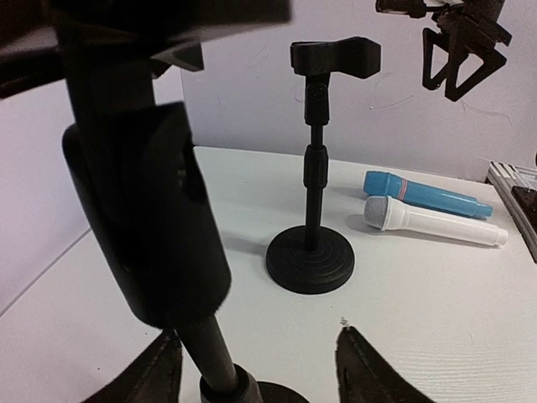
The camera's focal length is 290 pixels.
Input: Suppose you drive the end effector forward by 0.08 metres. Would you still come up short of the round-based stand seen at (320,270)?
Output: Yes.
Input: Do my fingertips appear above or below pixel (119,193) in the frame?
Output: Below.
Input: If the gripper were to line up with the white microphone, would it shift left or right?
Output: right
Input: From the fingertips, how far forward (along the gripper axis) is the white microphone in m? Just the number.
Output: 0.25
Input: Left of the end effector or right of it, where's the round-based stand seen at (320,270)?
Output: right
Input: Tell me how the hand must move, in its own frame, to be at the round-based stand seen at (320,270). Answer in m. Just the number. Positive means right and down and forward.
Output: (0.07, 0.12, 0.19)
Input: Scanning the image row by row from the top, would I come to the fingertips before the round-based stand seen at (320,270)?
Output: No.
